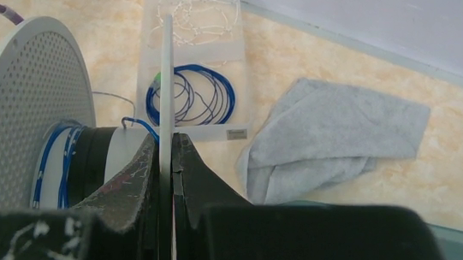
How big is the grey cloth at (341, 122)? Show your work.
Physical size ≈ 27.2 cm
Endpoints: (238, 160), (406, 100)
Apparent size = √((406 - 238)² + (160 - 100)²) = 178 px
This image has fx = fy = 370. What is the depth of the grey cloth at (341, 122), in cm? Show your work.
Depth = focal length × physical size / apparent size = 370 × 27.2 / 178 = 56.5 cm
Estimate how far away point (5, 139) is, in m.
0.140
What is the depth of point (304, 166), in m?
0.496
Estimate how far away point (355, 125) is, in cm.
52.3
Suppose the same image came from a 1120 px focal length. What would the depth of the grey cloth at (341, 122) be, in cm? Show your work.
Depth = focal length × physical size / apparent size = 1120 × 27.2 / 178 = 171.1 cm
